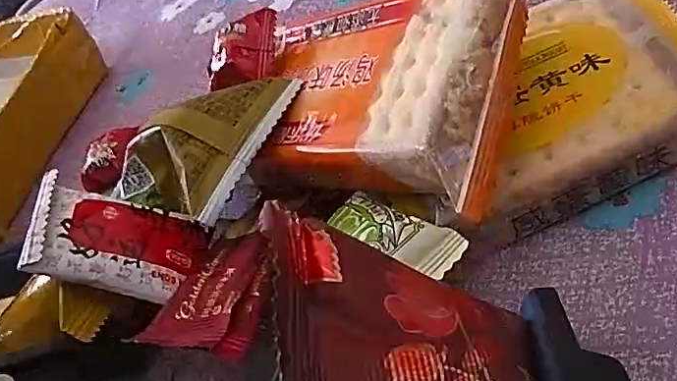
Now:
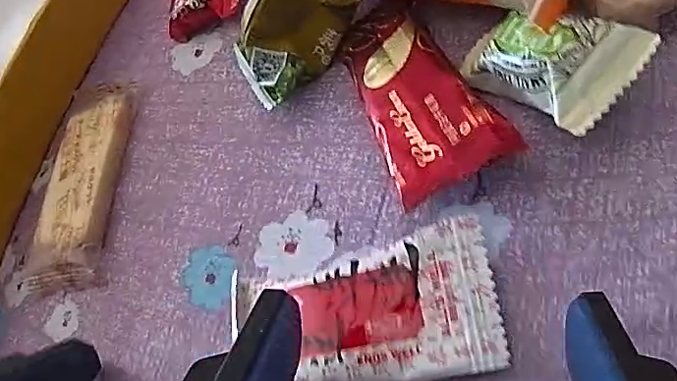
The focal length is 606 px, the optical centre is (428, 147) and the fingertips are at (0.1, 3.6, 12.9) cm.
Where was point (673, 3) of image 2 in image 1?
[529, 205]
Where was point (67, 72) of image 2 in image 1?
[0, 206]
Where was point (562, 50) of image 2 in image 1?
[367, 248]
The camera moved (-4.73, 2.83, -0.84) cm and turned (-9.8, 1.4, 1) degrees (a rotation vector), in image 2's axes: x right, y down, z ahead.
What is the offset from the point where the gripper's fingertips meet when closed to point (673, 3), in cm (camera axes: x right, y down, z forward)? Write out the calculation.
In image 1: (529, 205)
Lens distortion: too large to triangulate
Estimated depth ≈ 15.6 cm
Right of the camera ≈ 6.8 cm
Down from the camera ≈ -4.0 cm
From the fingertips = (right, down, depth) - fingertips = (6.8, -4.0, 15.6) - (0.1, 3.6, 12.9) = (6.7, -7.6, 2.7) cm
Is that point where the fingertips would close? no
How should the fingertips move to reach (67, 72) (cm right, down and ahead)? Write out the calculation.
In image 1: (0, 206)
Lens distortion: too large to triangulate
Estimated depth ≈ 24.9 cm
Right of the camera ≈ -17.2 cm
Down from the camera ≈ -3.6 cm
From the fingertips = (right, down, depth) - fingertips = (-17.2, -3.6, 24.9) - (0.1, 3.6, 12.9) = (-17.3, -7.2, 12.0) cm
Is that point where the fingertips would close? no
